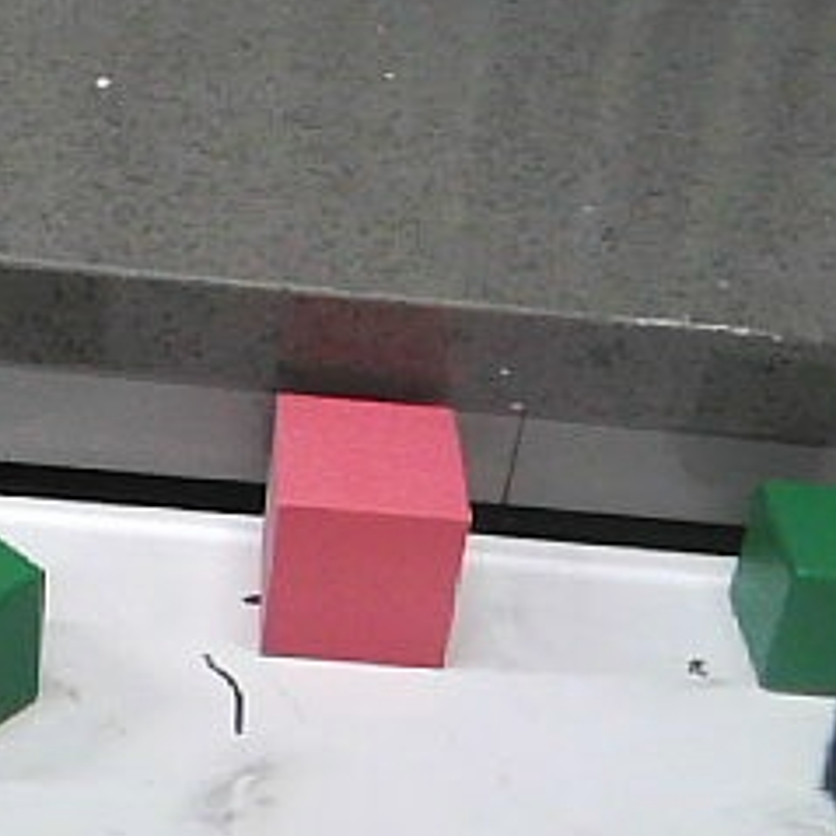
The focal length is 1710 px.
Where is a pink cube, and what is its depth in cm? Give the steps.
Position in the image: (372, 480)
Edge pixels: (356, 658), (376, 403)
Size in pixels = √((376 − 356)² + (658 − 403)²) = 256 px
Actual size ≈ 8.1 cm
Depth = focal length × actual size / size in pixels = 1710 × 8.1 / 256 = 54.1 cm
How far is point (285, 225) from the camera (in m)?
0.60
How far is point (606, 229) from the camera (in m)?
0.62
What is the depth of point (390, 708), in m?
0.53
